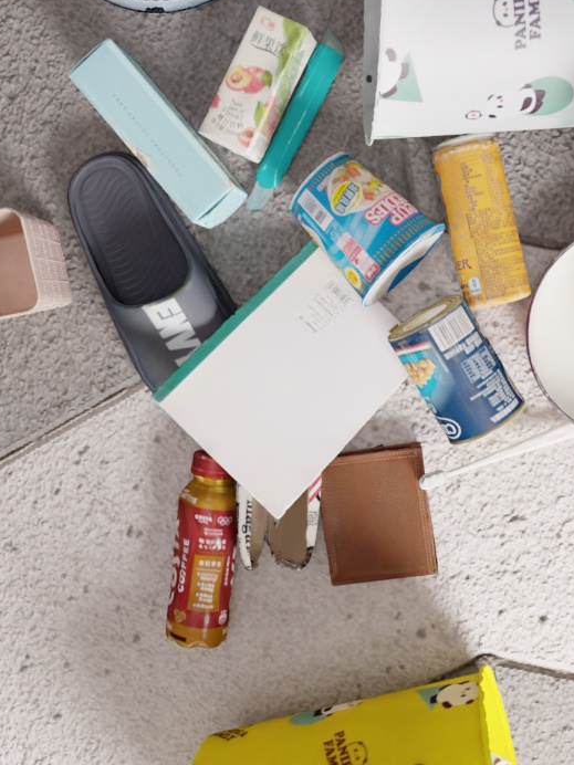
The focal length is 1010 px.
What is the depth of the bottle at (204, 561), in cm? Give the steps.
Opposite edges: (208, 454), (188, 647)
Actual size ~ 17.7 cm
Size in pixels = sqrt((208 - 188)**2 + (647 - 454)**2) = 194 px
Depth = focal length * actual size / size in pixels = 1010 * 17.7 / 194 = 92.1 cm
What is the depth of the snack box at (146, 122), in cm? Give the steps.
Opposite edges: (88, 52), (228, 218)
Actual size ~ 19.2 cm
Size in pixels = sqrt((228 - 88)**2 + (218 - 52)**2) = 217 px
Depth = focal length * actual size / size in pixels = 1010 * 19.2 / 217 = 89.4 cm
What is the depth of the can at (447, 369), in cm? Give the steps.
Opposite edges: (421, 310), (491, 430)
Actual size ~ 12.0 cm
Size in pixels = sqrt((491 - 421)**2 + (430 - 310)**2) = 139 px
Depth = focal length * actual size / size in pixels = 1010 * 12.0 / 139 = 87.2 cm
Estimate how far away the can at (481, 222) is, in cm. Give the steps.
Opposite edges: (460, 136), (498, 306)
Actual size ~ 15.0 cm
Size in pixels = sqrt((498 - 460)**2 + (306 - 136)**2) = 174 px
Depth = focal length * actual size / size in pixels = 1010 * 15.0 / 174 = 87.1 cm
